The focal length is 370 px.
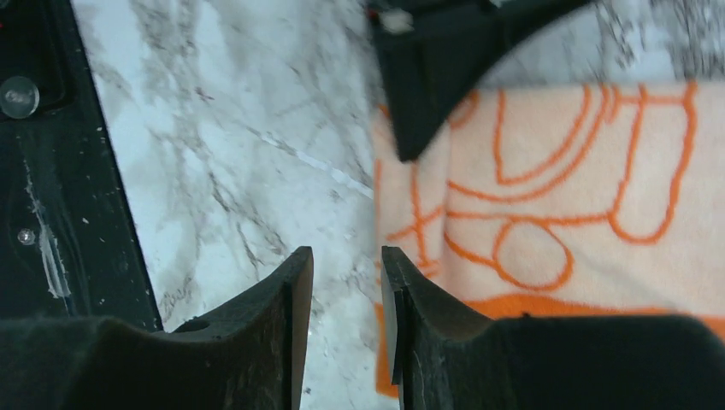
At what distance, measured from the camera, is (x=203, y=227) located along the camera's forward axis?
0.262 m

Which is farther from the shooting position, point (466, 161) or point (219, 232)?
point (219, 232)

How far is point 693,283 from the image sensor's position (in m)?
0.217

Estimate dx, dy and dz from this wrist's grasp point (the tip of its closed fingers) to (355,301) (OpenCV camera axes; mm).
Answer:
(0, 46, 105)

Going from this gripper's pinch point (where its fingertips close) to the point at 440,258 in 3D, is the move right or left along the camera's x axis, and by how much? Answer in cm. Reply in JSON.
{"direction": "right", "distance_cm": 5.2}

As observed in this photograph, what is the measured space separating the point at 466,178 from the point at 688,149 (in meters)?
0.125

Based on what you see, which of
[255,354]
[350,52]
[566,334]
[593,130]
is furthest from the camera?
[350,52]

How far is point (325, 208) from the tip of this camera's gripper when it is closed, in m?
0.108

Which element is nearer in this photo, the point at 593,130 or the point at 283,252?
the point at 593,130

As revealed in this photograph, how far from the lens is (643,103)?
20.8 cm

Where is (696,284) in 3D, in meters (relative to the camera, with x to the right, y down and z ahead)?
(0.196, 0.045, 0.217)

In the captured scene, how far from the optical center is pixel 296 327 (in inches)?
4.20

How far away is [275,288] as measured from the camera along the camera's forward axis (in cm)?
9.8

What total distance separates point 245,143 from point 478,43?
164 mm

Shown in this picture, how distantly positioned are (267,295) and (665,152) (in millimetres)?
237

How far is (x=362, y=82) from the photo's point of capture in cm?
25.0

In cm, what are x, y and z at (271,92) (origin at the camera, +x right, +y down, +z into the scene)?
(-6.5, -8.0, 25.5)

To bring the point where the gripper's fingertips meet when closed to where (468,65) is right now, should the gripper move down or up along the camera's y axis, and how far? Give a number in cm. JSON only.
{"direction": "up", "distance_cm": 8.9}

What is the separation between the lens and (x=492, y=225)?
22.4cm

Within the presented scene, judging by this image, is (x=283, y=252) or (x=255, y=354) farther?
(x=283, y=252)

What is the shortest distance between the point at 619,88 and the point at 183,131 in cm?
28.2

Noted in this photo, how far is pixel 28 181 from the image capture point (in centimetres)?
26.9

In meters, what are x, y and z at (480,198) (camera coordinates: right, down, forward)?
(0.069, -0.005, 0.224)

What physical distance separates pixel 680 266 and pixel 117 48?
1.306 ft

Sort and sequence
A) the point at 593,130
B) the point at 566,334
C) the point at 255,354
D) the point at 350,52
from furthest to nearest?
the point at 350,52, the point at 593,130, the point at 255,354, the point at 566,334

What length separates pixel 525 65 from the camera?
0.240 metres

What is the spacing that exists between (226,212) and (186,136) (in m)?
0.061
